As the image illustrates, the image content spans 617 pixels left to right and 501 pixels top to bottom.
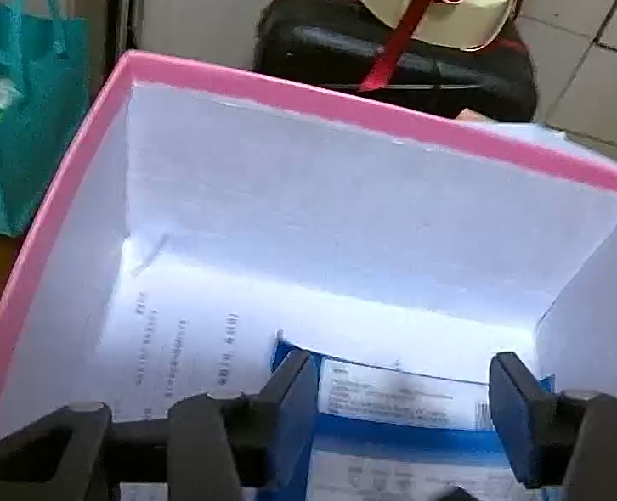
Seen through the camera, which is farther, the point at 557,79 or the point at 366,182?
the point at 557,79

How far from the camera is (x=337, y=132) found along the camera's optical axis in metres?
0.219

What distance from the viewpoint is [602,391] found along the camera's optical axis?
0.230 meters

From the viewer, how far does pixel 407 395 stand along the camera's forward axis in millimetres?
248

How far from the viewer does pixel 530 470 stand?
0.335 feet

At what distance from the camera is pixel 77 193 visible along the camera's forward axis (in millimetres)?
182

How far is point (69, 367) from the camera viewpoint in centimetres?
19.8

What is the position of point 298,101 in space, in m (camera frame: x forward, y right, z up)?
(0.213, -0.004, 0.051)

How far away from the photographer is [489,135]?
0.215 meters

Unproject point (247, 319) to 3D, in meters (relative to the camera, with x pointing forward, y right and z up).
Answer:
(0.273, -0.027, -0.030)

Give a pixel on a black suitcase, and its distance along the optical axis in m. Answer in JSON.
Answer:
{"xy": [399, 60], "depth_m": 0.710}

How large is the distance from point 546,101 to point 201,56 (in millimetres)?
588

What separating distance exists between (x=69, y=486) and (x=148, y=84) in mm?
166

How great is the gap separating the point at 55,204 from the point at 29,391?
0.051 meters

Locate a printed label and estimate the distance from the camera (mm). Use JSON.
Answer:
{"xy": [399, 459], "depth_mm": 229}

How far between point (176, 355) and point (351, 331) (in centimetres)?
7.8

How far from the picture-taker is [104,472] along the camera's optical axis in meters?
0.085

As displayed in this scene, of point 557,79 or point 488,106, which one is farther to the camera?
point 557,79

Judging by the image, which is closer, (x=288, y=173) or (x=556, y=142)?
(x=288, y=173)
